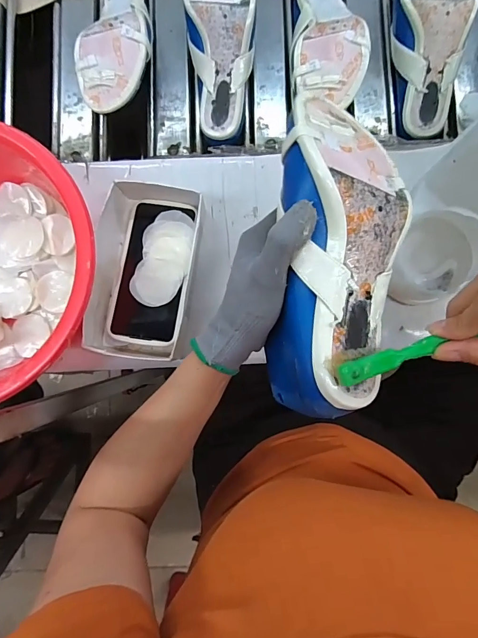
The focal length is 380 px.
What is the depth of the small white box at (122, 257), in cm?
43.1
